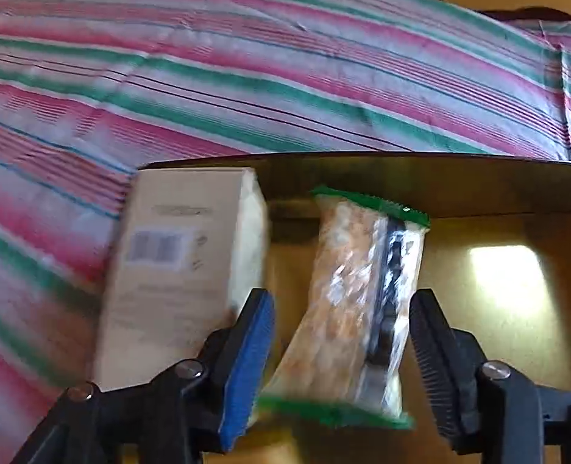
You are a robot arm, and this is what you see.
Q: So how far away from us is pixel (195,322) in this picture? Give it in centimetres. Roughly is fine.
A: 12 cm
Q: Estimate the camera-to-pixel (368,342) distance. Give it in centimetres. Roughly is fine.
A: 13 cm
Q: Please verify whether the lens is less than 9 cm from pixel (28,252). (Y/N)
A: N
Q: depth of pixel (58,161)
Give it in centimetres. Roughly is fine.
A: 22 cm
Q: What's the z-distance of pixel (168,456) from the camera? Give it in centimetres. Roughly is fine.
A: 6 cm
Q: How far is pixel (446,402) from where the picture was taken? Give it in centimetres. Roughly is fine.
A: 7 cm
